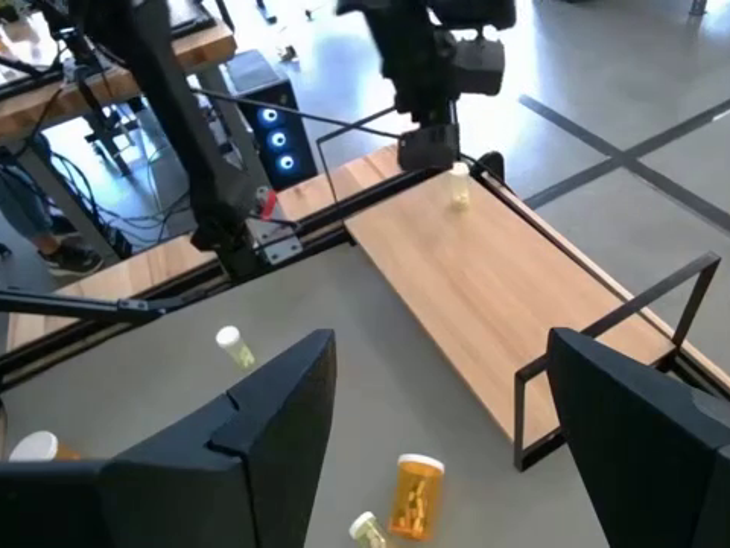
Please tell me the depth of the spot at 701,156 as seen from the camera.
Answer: 189 cm from the camera.
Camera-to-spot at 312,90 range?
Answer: About 289 cm from the camera.
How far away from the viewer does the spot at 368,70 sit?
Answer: 292 cm.
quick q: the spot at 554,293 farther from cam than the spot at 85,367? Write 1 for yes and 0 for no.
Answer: 0
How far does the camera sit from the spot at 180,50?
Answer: Roughly 149 cm from the viewpoint.
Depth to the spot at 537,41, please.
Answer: 284 cm.
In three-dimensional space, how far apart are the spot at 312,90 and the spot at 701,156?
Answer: I get 202 cm.
